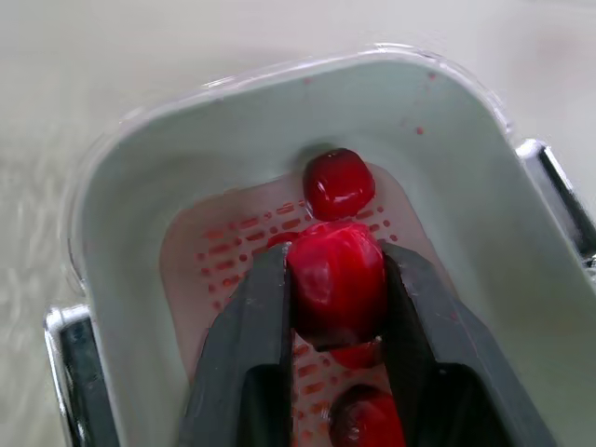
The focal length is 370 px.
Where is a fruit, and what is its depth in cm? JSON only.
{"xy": [338, 182], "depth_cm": 16.1}
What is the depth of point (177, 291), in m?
0.157
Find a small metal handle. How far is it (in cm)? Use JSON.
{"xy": [79, 384], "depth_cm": 9.1}
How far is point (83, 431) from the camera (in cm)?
8.8
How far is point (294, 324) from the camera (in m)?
0.082
